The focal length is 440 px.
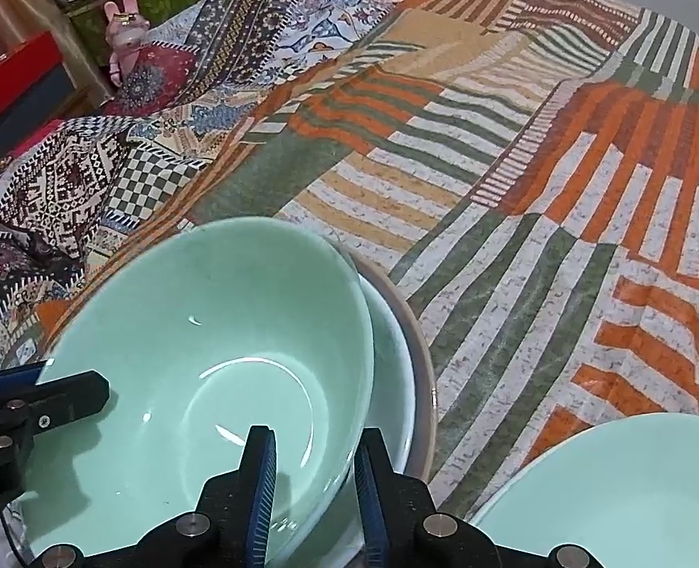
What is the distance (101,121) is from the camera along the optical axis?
645mm

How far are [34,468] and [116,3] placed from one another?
1.012 m

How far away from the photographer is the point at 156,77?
0.737 metres

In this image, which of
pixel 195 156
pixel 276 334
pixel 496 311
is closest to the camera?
pixel 276 334

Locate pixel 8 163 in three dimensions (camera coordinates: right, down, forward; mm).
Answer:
(-591, -239, 586)

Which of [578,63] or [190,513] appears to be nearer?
[190,513]

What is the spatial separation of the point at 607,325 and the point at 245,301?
0.158 meters

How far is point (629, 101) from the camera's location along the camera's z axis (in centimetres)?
30.2

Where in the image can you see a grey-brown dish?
(423,377)

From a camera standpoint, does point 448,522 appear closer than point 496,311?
Yes

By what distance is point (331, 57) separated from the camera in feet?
2.086

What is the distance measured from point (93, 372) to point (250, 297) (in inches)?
2.87

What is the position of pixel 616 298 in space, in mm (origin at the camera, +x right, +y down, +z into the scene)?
(125, 3, 179)

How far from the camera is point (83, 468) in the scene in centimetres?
13.9

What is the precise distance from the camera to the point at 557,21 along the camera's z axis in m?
0.507

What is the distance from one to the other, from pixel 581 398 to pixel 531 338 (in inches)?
1.45

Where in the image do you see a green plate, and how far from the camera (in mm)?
[651, 562], 110 mm

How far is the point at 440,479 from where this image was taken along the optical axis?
0.160 metres

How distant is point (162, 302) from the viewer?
0.169m

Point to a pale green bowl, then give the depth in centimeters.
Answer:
[210, 377], 16.8 centimeters
